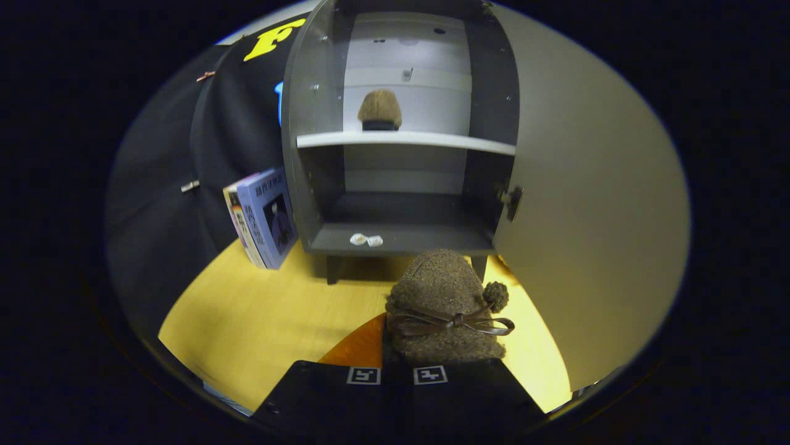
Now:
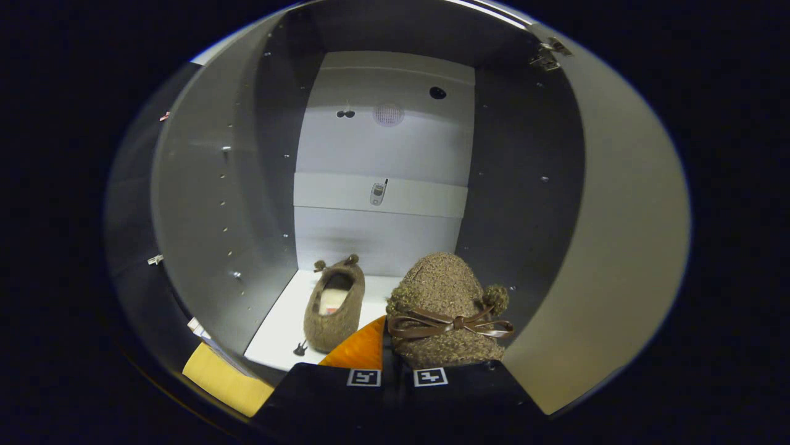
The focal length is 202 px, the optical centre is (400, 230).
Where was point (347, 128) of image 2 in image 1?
[381, 47]
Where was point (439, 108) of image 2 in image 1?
[442, 37]
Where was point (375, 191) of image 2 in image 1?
[405, 74]
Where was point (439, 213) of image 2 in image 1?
[452, 90]
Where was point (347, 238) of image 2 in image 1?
hidden
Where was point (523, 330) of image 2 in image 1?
[520, 114]
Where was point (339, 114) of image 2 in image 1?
[374, 41]
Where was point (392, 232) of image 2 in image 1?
[419, 102]
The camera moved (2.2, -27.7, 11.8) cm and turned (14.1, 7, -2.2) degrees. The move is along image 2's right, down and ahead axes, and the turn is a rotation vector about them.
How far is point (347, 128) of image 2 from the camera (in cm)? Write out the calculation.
In image 1: (381, 47)
Lens distortion: too large to triangulate
Depth ≈ 33.5 cm
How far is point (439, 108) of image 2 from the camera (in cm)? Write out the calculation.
In image 1: (442, 37)
Lens distortion: too large to triangulate
Depth ≈ 34.2 cm
